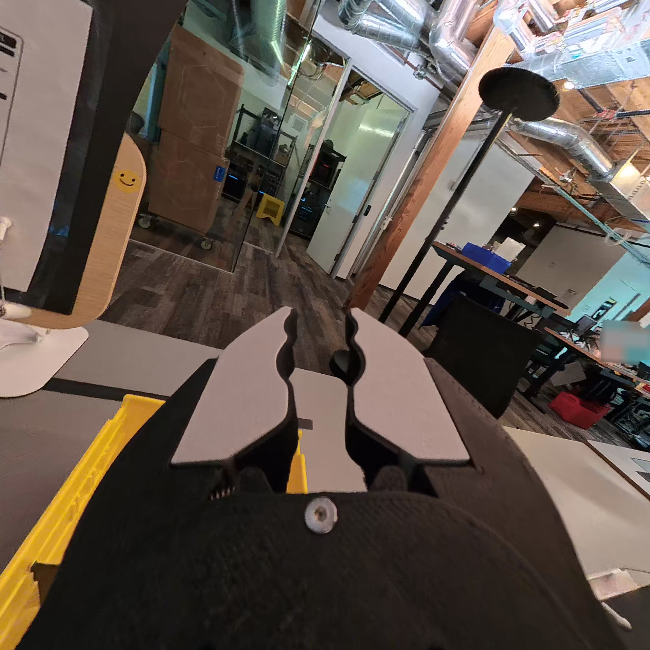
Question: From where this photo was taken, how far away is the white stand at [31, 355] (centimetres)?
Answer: It's roughly 39.1 centimetres from the lens.

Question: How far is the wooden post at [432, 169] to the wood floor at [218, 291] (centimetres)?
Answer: I'd say 225.7 centimetres.

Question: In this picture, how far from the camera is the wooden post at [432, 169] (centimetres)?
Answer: The depth is 254.4 centimetres.

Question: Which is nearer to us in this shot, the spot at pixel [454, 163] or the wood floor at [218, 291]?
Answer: It's the wood floor at [218, 291].

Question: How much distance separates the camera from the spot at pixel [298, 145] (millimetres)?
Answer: I'd say 4808 millimetres.

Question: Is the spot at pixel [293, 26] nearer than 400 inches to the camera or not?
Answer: yes

